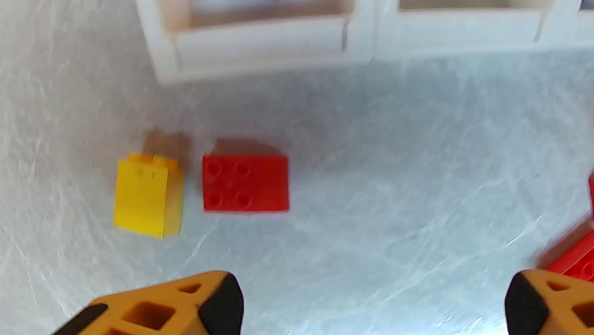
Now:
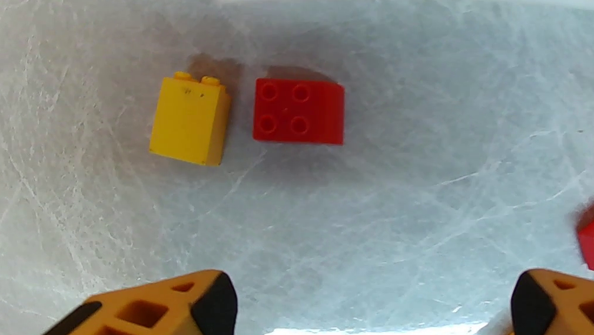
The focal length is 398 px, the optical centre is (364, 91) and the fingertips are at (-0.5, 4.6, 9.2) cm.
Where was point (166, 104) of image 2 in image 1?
[123, 184]
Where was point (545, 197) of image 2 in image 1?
[499, 245]
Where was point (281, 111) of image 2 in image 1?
[225, 186]
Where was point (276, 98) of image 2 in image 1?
[220, 174]
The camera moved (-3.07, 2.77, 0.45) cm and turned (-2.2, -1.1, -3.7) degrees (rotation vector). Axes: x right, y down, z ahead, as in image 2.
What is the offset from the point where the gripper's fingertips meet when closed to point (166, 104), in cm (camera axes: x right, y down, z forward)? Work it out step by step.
Same point in image 1: (123, 184)
Lens distortion: too large to triangulate
Estimated depth ≈ 17.8 cm
Right of the camera ≈ -9.8 cm
Down from the camera ≈ 0.6 cm
From the fingertips = (right, down, depth) - fingertips = (-9.8, 0.6, 17.8) - (-0.5, 4.6, 9.2) = (-9.3, -4.0, 8.6) cm
If I closed now, would that point be between the fingertips? no
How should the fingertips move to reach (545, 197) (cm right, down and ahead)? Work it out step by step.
Same point in image 1: (499, 245)
Lens distortion: too large to triangulate
Estimated depth ≈ 22.8 cm
Right of the camera ≈ 11.6 cm
Down from the camera ≈ 6.7 cm
From the fingertips = (right, down, depth) - fingertips = (11.6, 6.7, 22.8) - (-0.5, 4.6, 9.2) = (12.1, 2.1, 13.6) cm
If I closed now, would that point be between the fingertips? no
